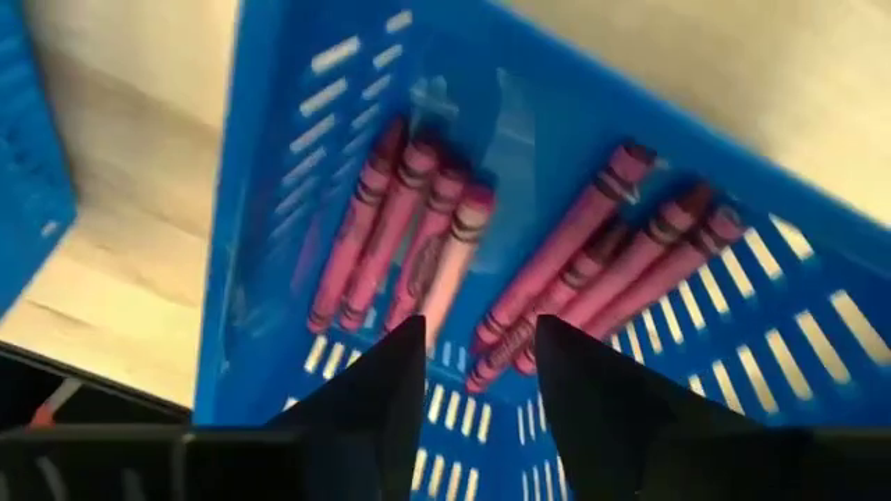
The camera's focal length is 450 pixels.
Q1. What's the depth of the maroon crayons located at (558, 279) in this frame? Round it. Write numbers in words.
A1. Thirteen centimetres

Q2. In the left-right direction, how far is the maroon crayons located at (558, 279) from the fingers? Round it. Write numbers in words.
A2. Right: two centimetres

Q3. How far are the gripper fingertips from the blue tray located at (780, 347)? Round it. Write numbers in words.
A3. Six centimetres

